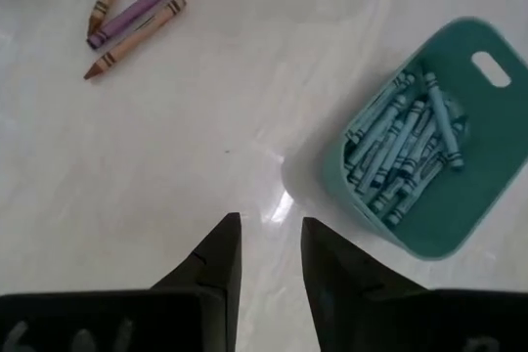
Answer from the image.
**how far in front of the tool tip is the tan crayon located at <114, 58>, along the approach
(Unit: inches) Tell me briefly.**
Something like 5.5 in.

**how far in front of the tool tip is the teal basket located at <507, 110>, along the approach
(Unit: inches) Tell me briefly.**
Something like 5.8 in.

**To aim at the tan crayon located at <114, 58>, where should the TCP go, across and up or down? (Unit: inches) Tell me briefly.**
Correction is 4.0 in to the left and 2.3 in up.

**vertical offset of the teal basket located at <507, 110> from the tool axis in the tool frame? (Unit: inches) Tell me briefly.**
Roughly 0.8 in up.

**Lateral offset direction of the teal basket located at <507, 110> relative to the TCP: left or right? Tell me briefly.**
Right.

